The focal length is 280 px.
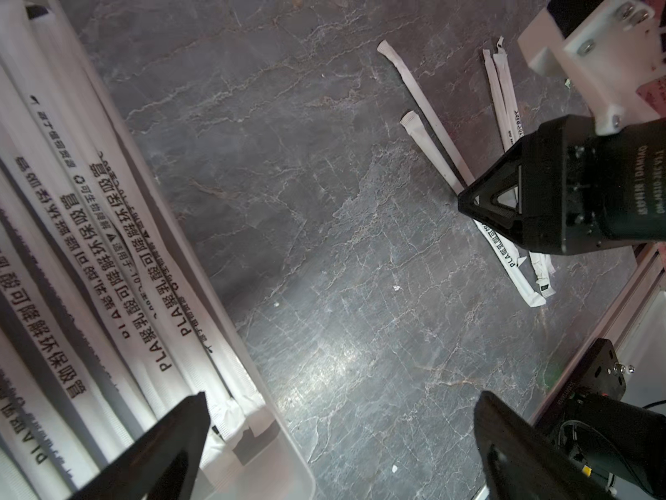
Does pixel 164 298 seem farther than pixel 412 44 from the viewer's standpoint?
No

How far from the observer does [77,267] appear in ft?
0.446

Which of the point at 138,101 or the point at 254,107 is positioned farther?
the point at 254,107

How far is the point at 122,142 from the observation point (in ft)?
0.484

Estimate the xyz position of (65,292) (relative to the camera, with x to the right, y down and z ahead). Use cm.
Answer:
(-12.6, 1.9, 13.4)

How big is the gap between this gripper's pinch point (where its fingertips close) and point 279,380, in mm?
96

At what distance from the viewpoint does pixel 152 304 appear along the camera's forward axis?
147mm

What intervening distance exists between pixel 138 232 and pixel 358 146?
153 millimetres

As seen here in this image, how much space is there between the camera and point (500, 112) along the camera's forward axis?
0.936 feet

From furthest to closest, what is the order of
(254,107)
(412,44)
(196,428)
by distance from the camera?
(412,44), (254,107), (196,428)

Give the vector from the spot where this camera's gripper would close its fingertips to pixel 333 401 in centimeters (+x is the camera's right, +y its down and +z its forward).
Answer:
(-0.2, 4.8, 9.8)

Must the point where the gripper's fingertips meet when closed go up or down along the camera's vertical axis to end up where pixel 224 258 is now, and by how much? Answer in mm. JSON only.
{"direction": "up", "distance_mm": 45}

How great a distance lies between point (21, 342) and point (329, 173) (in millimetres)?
180

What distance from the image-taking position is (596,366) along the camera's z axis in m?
0.308

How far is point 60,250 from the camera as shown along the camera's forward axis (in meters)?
0.134

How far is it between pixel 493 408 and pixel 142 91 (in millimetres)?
216

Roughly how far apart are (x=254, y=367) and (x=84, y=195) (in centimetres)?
12.0

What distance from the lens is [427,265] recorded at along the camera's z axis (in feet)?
0.773

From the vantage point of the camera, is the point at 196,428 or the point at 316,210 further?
the point at 316,210

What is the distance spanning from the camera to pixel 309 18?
206mm

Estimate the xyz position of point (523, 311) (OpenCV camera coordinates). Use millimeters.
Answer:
(194, 59, 282)

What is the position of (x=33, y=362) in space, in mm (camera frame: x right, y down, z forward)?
(-134, 47, 128)

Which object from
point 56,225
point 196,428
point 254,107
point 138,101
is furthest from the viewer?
point 254,107

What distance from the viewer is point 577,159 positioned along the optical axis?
0.463 feet

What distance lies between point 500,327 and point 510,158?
156 millimetres

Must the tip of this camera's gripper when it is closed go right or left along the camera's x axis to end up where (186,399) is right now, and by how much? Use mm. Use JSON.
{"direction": "left", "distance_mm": 48}

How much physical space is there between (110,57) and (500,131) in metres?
0.325
